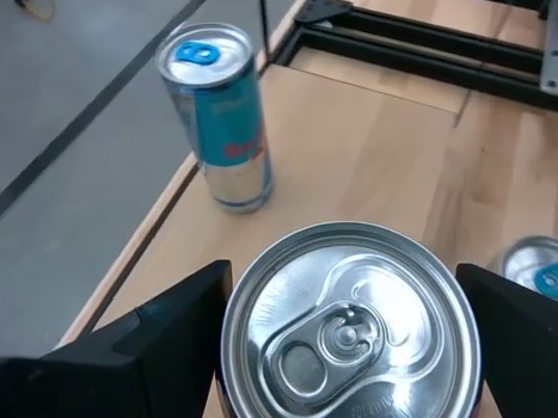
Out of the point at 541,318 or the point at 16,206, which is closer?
the point at 541,318

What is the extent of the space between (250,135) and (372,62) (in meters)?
0.281

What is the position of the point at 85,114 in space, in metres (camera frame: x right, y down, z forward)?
(-0.776, -0.383, 1.616)

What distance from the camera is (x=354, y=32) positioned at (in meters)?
0.483

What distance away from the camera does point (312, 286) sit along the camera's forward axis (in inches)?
3.45

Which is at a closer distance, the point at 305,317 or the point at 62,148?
the point at 305,317

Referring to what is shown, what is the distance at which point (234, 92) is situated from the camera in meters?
0.213

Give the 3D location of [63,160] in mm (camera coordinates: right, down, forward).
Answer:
(-798, -180, 1500)

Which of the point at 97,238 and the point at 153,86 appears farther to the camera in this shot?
the point at 153,86

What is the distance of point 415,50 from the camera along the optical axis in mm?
441

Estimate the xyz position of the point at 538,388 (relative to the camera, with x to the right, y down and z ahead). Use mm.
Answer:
(49, 34, 69)

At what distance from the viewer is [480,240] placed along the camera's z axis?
33.6cm

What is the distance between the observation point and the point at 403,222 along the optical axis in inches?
11.86

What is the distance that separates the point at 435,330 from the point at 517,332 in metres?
0.016

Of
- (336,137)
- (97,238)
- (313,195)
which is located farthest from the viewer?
(97,238)

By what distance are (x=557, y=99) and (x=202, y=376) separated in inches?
18.42

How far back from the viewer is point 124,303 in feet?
0.937

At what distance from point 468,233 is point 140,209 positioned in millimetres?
1217

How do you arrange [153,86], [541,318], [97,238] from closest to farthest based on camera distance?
[541,318] → [97,238] → [153,86]

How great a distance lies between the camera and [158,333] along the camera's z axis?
6.7 cm

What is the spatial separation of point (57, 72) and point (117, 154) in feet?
1.942

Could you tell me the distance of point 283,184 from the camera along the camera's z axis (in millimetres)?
329

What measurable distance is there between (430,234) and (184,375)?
31.0 centimetres
